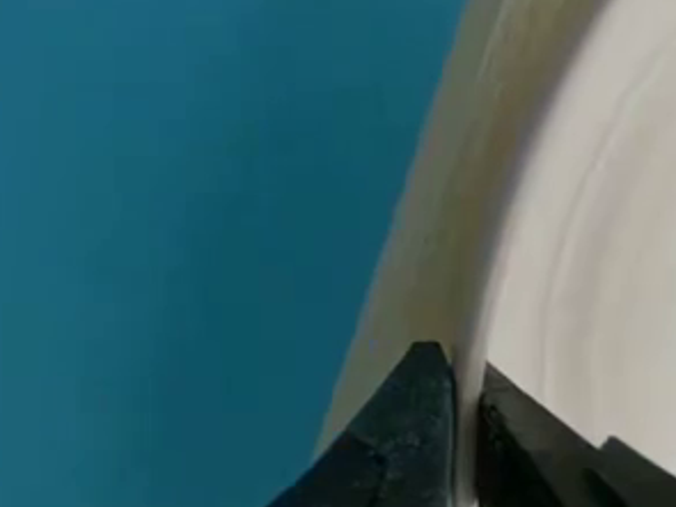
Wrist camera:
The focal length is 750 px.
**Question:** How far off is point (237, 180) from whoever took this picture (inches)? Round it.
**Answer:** 10 in.

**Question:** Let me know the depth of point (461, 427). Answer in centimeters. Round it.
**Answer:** 9 cm.

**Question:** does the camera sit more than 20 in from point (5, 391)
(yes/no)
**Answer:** No.

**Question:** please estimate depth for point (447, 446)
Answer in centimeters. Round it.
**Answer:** 7 cm.

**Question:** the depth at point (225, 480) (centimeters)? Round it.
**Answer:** 27 cm.

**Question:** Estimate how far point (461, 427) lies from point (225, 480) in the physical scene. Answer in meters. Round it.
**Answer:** 0.20 m.

